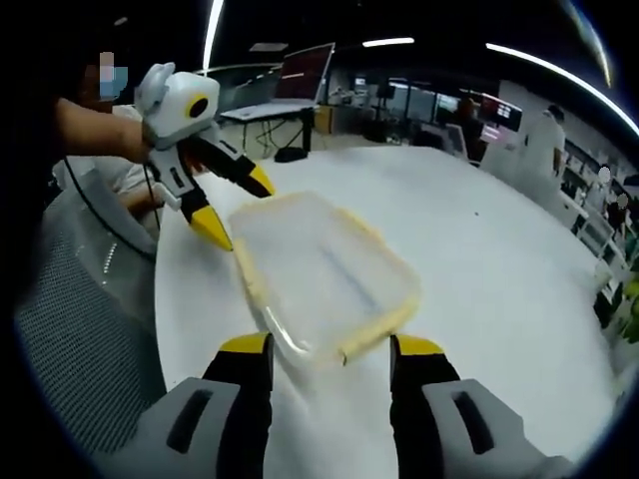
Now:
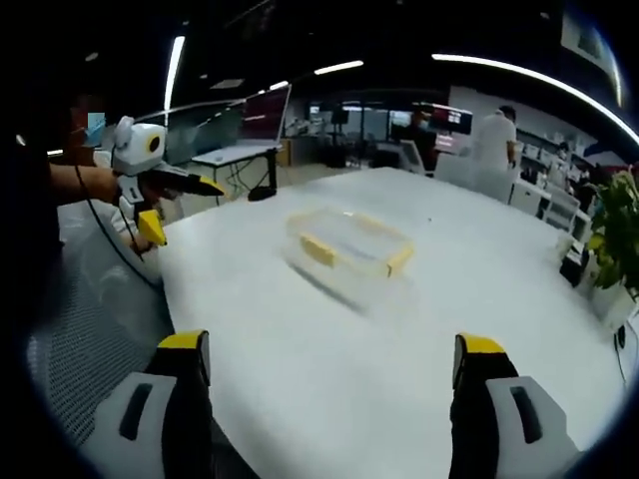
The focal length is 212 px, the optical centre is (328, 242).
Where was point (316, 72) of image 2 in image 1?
[364, 44]
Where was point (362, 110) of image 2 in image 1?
[409, 88]
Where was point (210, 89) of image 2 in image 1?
[251, 51]
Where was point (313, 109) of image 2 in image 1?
[358, 80]
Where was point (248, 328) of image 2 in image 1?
[235, 319]
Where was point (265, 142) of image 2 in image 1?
[301, 101]
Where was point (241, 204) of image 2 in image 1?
[265, 164]
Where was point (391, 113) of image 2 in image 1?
[438, 96]
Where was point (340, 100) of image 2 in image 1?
[387, 75]
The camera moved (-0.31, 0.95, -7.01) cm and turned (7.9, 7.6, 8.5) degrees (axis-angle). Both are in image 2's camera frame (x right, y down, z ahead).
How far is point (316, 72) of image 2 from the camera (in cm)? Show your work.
Match in image 1: (364, 44)
Lens distortion: too large to triangulate
Depth by eye: about 382.3 cm
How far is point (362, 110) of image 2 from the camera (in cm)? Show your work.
Match in image 1: (409, 88)
Lens distortion: too large to triangulate
Depth by eye: about 395.2 cm
